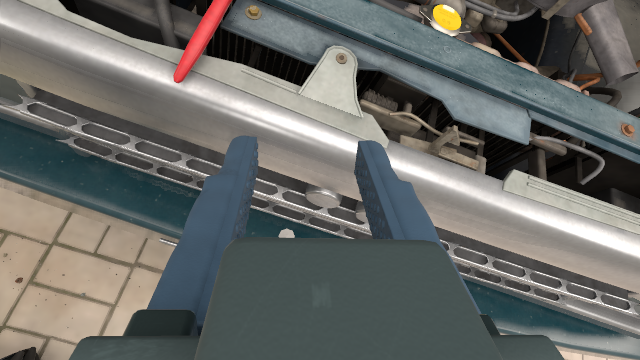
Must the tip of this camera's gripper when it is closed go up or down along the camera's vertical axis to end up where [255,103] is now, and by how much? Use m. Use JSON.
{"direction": "up", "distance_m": 0.062}

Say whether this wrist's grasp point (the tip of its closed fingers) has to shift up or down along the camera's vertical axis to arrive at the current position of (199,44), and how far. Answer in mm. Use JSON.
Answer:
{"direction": "up", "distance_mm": 114}

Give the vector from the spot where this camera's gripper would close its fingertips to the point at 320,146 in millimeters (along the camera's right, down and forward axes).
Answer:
(6, -22, 194)

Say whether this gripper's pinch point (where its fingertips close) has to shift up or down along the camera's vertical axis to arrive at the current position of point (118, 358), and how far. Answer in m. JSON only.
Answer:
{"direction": "down", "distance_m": 0.039}

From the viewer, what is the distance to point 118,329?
99.7 centimetres

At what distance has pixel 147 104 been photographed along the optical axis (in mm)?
354

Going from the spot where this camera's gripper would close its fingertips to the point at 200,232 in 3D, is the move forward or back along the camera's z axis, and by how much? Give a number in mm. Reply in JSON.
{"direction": "back", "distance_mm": 68}

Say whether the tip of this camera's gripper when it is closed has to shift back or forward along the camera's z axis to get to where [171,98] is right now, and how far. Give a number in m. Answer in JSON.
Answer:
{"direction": "forward", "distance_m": 0.174}

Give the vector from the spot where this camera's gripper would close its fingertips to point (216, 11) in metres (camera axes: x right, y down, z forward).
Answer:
(-0.092, -0.147, 0.176)

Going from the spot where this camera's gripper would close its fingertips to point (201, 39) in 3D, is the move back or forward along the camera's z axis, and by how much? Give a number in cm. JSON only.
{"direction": "forward", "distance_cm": 17.1}

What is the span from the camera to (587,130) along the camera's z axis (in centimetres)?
43.6

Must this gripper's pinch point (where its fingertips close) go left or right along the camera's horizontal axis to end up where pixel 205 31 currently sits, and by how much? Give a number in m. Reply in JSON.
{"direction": "left", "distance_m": 0.101}

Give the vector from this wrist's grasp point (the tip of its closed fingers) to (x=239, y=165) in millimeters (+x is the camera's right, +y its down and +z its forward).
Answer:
(-24, 6, -32)

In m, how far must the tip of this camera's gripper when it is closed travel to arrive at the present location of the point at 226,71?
0.225

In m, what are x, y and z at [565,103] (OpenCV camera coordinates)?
(0.290, -0.090, 0.432)

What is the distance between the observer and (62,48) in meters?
0.325

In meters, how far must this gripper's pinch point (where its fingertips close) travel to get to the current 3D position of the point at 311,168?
0.219

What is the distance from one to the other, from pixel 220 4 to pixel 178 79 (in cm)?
8.3
